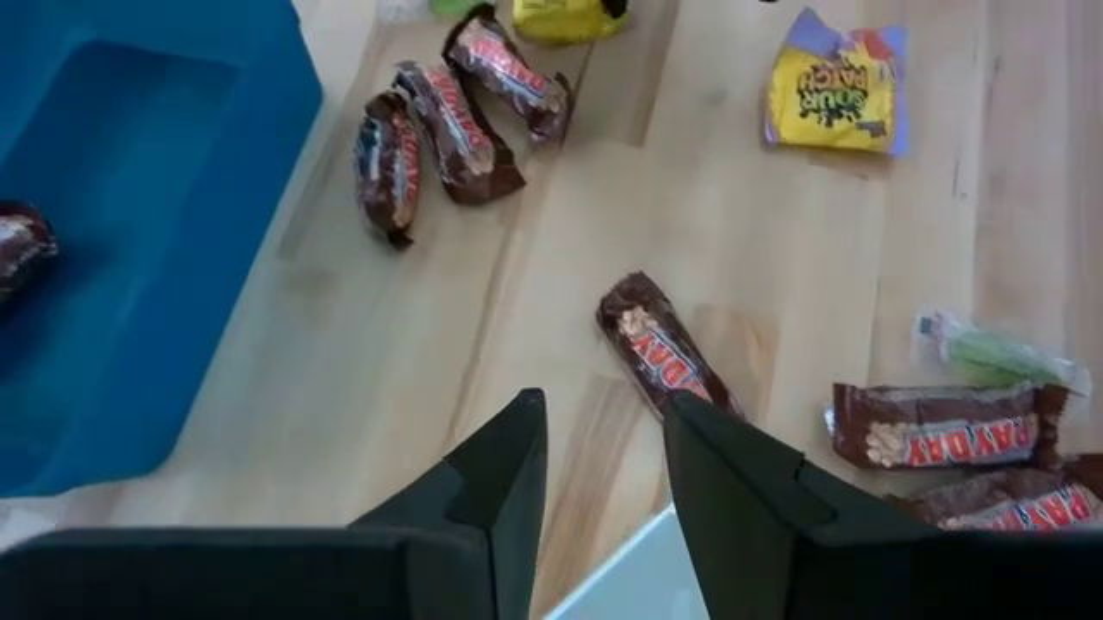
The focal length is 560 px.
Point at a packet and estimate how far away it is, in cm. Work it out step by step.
Position in the image: (836, 109)
Opposite edges: (772, 74), (902, 87)
Apparent span = sqrt((902 - 772)^2 + (87 - 74)^2) = 131 px
Physical span ≈ 7.0 cm
Depth = focal length * physical span / apparent span = 560 * 7.0 / 131 = 29.9 cm
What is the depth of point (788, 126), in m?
0.298
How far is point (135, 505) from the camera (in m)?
0.257
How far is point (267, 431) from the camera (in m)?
0.266
